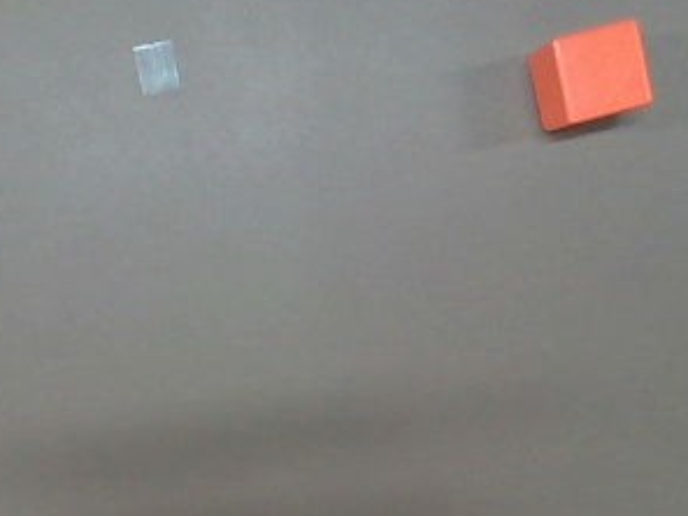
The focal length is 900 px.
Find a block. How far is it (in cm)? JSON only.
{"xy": [589, 75], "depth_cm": 51.5}
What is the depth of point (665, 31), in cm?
54.9
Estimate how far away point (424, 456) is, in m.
0.587
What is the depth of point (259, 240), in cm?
57.0
